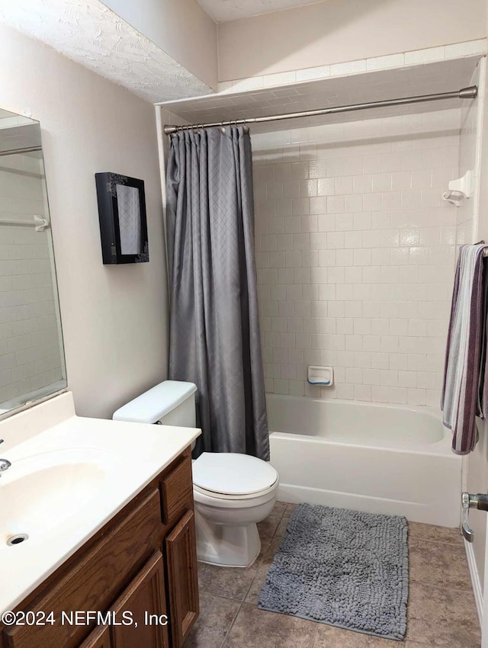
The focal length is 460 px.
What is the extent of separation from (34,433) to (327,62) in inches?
80.5

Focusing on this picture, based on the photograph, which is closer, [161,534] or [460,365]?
[161,534]

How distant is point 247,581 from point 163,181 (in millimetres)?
2051

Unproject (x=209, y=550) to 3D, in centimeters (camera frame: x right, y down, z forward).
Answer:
(-16, 107, 219)

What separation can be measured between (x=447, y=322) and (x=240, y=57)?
1903mm

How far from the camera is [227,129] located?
2.44 metres

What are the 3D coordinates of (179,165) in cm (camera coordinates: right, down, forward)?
(-35, -86, 252)

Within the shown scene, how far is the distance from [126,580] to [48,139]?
153cm

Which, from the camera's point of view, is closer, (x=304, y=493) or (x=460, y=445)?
(x=460, y=445)

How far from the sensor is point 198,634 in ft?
5.83

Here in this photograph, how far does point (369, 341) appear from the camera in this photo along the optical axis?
3018 mm

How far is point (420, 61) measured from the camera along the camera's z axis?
2.06 metres

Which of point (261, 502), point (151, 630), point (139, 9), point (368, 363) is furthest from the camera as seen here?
point (368, 363)

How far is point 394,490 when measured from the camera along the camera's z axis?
247cm

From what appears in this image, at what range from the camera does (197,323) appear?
2.53m

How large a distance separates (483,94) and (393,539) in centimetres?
210

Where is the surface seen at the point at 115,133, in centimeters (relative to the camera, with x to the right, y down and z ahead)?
(-60, -88, 215)

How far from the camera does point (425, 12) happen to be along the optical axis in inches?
79.9

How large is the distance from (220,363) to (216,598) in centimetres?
111

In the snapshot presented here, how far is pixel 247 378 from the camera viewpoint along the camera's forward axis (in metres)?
2.68

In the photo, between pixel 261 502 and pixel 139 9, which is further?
pixel 261 502

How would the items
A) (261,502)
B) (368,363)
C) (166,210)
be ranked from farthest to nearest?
(368,363), (166,210), (261,502)

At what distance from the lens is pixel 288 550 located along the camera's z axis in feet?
7.30
